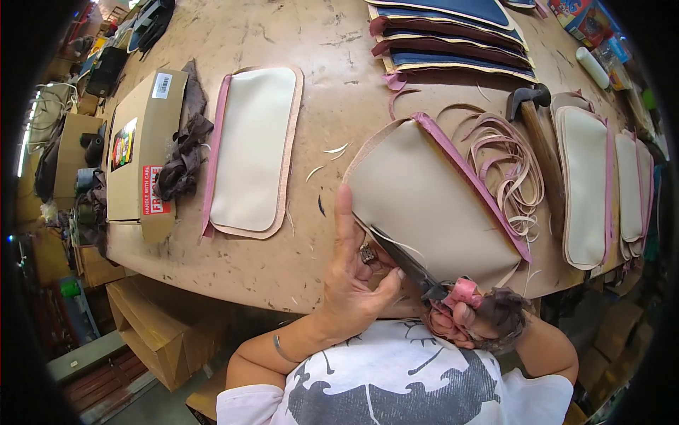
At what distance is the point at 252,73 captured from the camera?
0.226 metres

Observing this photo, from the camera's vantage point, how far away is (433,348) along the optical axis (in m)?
0.184

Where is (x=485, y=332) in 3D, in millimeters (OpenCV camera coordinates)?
(130, 108, 146)

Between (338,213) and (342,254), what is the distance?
0.031 meters

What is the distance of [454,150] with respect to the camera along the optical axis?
0.594ft

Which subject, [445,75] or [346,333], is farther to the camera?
[445,75]

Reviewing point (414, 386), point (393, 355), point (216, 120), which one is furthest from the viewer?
point (216, 120)

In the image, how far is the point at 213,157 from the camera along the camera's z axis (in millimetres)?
242

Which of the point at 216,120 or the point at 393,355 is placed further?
the point at 216,120

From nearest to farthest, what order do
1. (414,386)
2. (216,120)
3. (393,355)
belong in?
1. (414,386)
2. (393,355)
3. (216,120)

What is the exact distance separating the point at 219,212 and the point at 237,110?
0.135m

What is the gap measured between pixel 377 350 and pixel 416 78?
299mm

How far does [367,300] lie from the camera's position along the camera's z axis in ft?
0.552

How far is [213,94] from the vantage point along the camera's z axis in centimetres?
25.6

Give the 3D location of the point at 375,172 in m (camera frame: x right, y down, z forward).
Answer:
(0.026, -0.035, 0.177)

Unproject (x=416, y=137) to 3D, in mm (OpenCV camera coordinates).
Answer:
(65, -69, 178)

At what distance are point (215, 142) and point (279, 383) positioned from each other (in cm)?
31.6

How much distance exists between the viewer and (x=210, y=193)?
9.72 inches

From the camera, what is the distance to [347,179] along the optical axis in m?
0.172

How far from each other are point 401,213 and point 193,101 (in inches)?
13.90

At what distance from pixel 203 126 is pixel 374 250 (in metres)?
0.282

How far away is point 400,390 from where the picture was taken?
151 millimetres

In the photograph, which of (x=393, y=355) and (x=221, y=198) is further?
(x=221, y=198)
